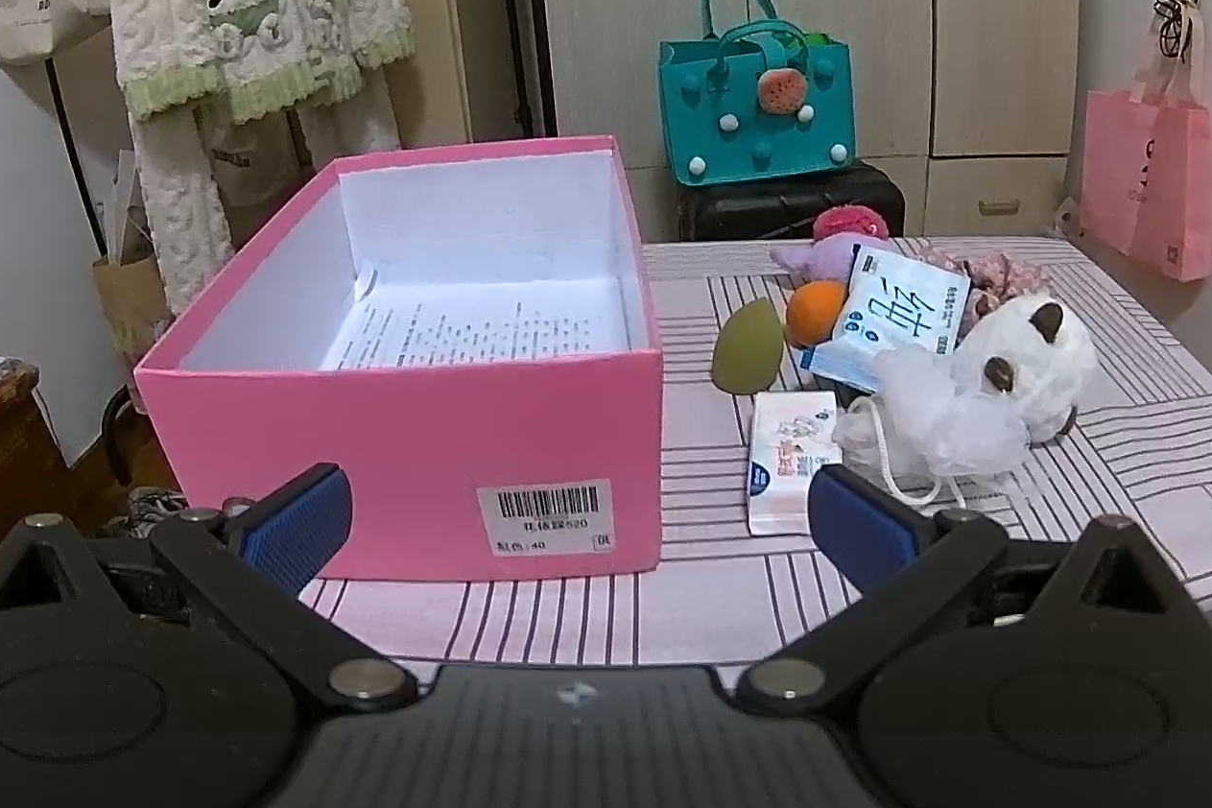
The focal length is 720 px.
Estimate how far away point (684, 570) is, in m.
0.283
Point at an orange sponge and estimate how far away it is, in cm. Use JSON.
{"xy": [817, 302], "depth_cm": 41.5}
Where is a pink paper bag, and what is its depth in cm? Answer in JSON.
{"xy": [1148, 172], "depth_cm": 84.8}
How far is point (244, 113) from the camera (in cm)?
87.4
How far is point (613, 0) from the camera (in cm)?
110.5
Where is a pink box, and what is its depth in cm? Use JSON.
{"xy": [439, 323], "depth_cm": 48.7}
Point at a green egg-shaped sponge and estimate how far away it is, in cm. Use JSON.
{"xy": [748, 354], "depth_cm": 38.5}
